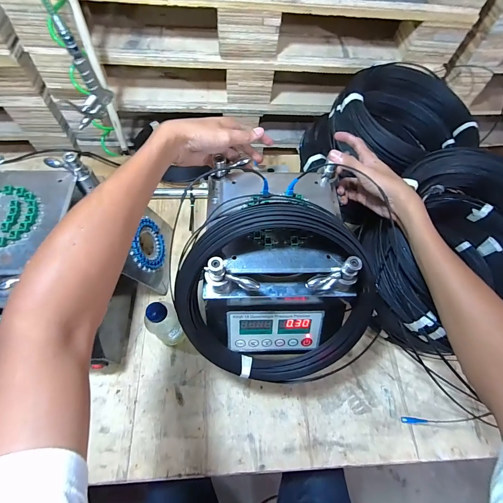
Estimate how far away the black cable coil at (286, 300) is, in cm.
43.9
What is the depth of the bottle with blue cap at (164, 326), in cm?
53.7
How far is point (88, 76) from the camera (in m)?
0.516
